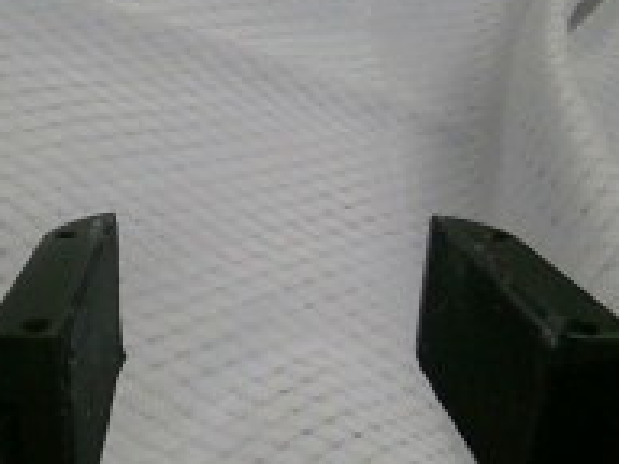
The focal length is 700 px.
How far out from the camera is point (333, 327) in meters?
0.197

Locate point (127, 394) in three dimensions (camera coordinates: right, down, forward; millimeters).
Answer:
(-43, 38, 159)

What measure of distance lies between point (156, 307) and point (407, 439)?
0.248 ft

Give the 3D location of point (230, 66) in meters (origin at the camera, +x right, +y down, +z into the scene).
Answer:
(-0.026, -0.053, 0.225)

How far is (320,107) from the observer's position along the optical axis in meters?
0.238

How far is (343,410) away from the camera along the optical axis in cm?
18.4

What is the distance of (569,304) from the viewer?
0.278 ft

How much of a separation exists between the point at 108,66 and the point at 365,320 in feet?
0.344

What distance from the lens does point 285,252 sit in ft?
0.658

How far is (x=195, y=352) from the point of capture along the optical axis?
172mm

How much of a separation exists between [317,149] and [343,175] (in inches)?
0.46

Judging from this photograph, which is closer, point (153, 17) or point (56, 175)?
point (56, 175)

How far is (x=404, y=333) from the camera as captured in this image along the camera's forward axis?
0.209 metres

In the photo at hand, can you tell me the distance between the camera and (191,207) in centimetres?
19.1

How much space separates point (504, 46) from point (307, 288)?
16.8 cm

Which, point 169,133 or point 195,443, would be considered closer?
point 195,443

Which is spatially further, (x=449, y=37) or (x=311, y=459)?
(x=449, y=37)

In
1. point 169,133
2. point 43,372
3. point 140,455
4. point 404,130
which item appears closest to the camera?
point 43,372

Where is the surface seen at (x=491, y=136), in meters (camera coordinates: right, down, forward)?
(0.067, -0.036, 0.281)

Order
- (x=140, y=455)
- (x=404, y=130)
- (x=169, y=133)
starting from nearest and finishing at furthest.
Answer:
(x=140, y=455), (x=169, y=133), (x=404, y=130)

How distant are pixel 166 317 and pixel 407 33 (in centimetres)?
16.7

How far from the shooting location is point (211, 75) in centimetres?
21.8

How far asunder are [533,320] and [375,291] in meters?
0.128
